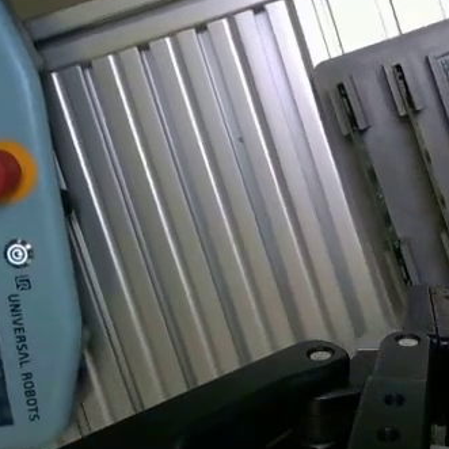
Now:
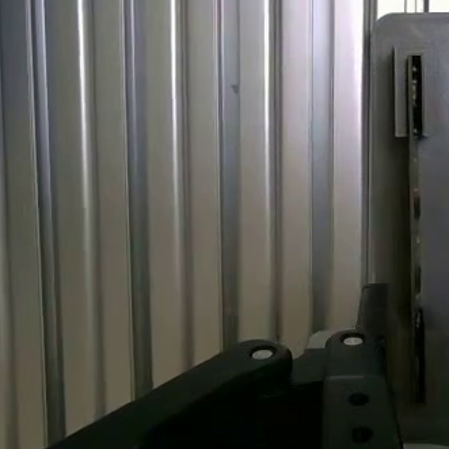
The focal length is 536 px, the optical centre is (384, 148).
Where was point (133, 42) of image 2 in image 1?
[169, 130]
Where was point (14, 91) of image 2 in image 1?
[105, 184]
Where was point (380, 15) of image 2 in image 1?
[315, 65]
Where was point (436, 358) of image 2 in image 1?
[418, 268]
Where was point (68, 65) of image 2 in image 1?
[133, 157]
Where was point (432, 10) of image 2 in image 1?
[345, 51]
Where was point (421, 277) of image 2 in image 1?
[392, 219]
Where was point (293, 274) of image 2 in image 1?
[313, 244]
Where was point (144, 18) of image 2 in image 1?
[171, 113]
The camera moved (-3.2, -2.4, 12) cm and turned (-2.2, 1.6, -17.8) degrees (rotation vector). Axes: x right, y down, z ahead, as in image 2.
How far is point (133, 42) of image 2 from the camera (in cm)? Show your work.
In image 1: (169, 130)
Lens distortion: small
With the camera's turn undone = (169, 130) rotated by (2.2, -1.6, 17.8) degrees = (170, 41)
Parallax in x = 170 − 133 = 37 px
Pixels from centre = 170 − 384 = -214 px
Depth = (focal length × move right − pixels from centre × move ahead) ÷ parallax = (536 × (-3.2) − (-214) × 12) ÷ 37 = (-1715.2 − (-2568)) ÷ 37 = 852.8 ÷ 37 = 23.0 cm
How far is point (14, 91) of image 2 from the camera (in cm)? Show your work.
In image 1: (105, 184)
Lens distortion: too large to triangulate
Depth by eye ≈ 23.0 cm
